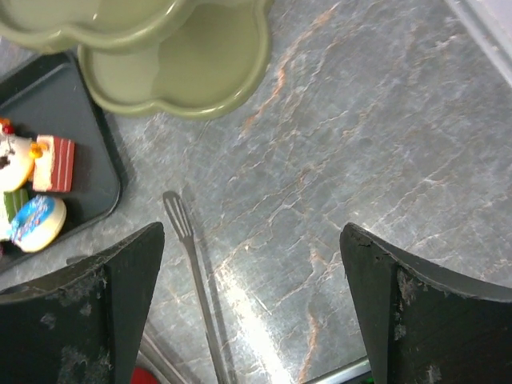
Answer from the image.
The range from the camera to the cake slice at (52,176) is 0.38 meters.
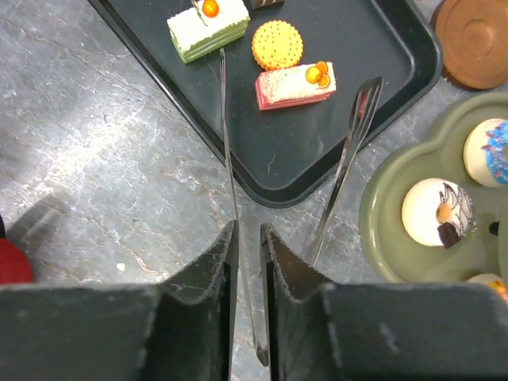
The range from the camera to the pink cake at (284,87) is 0.27 meters.
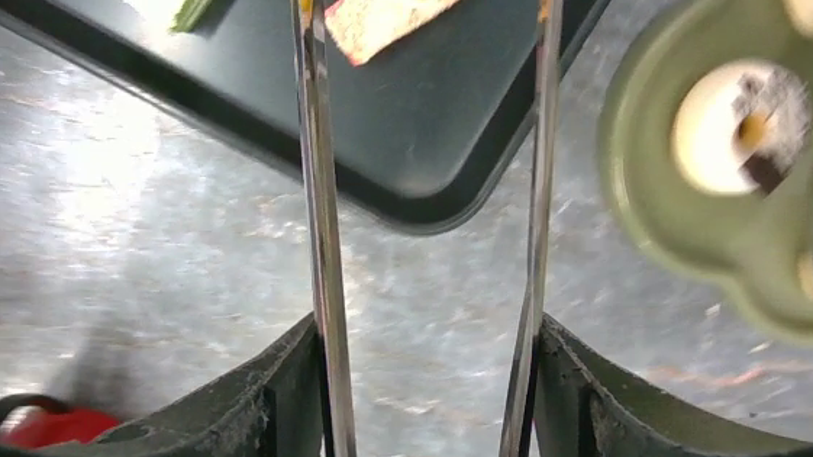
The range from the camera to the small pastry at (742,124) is 0.29 meters.
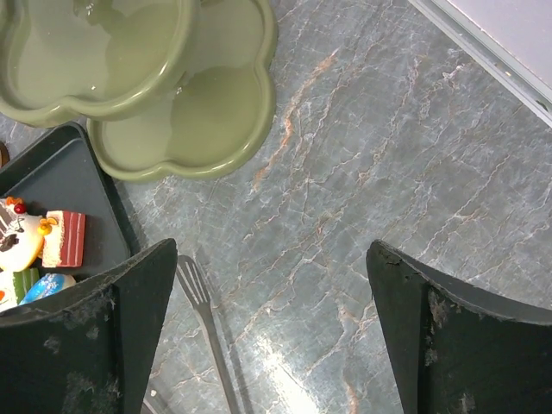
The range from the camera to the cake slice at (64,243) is 0.39 meters.
